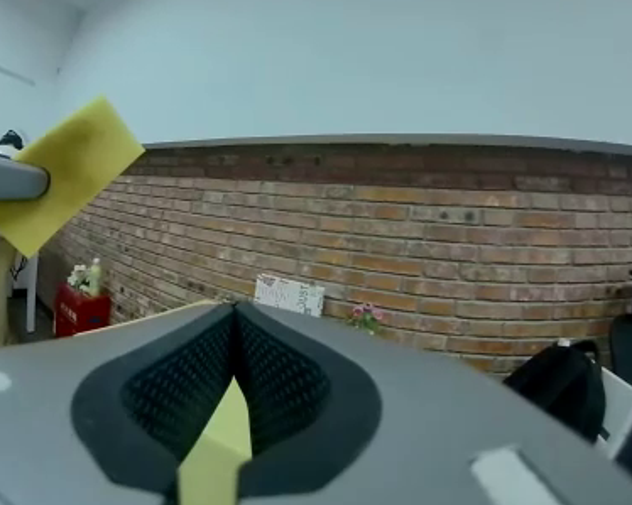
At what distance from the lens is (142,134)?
0.957m

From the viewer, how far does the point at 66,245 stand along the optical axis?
4.431 feet

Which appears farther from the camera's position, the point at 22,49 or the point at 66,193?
the point at 22,49

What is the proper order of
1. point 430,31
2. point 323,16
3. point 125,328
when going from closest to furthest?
point 125,328 → point 430,31 → point 323,16

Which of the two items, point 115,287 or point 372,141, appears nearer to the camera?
point 372,141

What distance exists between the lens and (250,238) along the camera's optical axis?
39.55 inches

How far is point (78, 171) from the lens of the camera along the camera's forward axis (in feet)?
0.454

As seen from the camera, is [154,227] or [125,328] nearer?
[125,328]

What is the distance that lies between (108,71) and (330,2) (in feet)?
4.925

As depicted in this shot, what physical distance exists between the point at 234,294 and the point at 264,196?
0.422m

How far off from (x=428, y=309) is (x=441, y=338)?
0.109m

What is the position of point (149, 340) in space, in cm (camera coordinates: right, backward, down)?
(-5.2, -7.3, 3.2)

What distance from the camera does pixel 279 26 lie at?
773 millimetres

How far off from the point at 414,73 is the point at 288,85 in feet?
1.424

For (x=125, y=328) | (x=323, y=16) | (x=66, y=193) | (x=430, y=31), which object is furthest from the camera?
(x=323, y=16)

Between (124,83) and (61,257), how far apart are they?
1.450 metres

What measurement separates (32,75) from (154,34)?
1697 mm

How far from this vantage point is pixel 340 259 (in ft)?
3.068

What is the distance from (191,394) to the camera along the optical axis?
84 millimetres

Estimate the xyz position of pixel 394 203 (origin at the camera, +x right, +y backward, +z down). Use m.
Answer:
(0.270, -0.885, -0.157)

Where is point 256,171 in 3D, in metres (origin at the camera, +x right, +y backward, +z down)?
(-0.236, -0.987, -0.327)

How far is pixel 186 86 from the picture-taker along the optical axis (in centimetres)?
88.8

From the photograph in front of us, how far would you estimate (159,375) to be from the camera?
67mm
